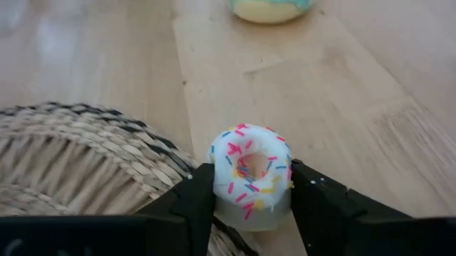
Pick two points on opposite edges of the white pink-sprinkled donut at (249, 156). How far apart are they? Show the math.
Physical span ≈ 4.5 cm
Opposite edges: (247, 125), (254, 230)
Span in the image = √((254 − 247)² + (230 − 125)²) = 105 px
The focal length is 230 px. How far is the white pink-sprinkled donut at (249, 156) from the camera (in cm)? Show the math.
Distance from the camera = focal length × physical span ÷ span in the image = 230 × 4.5 ÷ 105 = 9.9 cm
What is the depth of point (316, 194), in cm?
7.6
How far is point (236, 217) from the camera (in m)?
0.09
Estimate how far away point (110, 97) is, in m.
0.18
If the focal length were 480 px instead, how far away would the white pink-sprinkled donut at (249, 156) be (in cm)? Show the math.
Distance from the camera = focal length × physical span ÷ span in the image = 480 × 4.5 ÷ 105 = 20.6 cm
